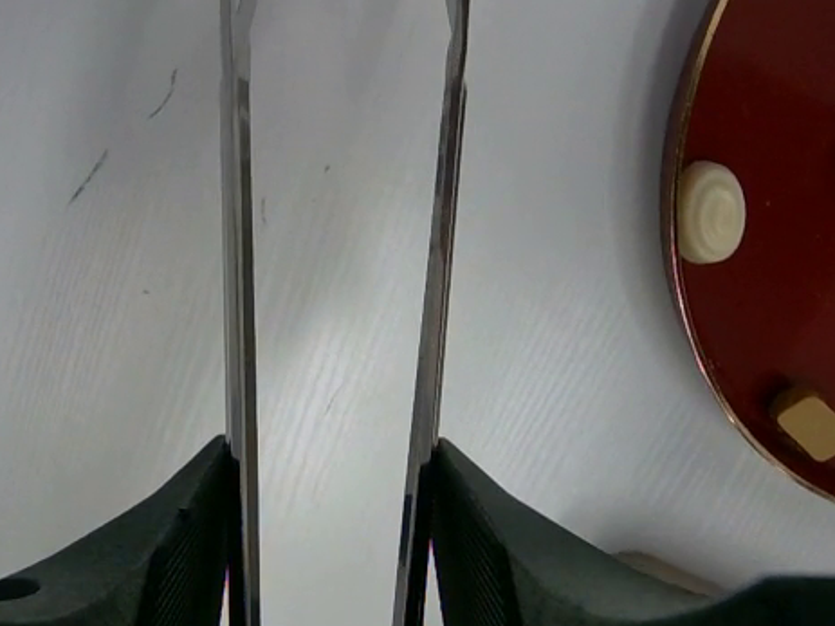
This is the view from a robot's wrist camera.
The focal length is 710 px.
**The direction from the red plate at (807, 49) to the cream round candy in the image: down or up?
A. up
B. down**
B

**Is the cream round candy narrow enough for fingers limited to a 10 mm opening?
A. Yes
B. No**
B

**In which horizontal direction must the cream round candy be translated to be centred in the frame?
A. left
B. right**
A

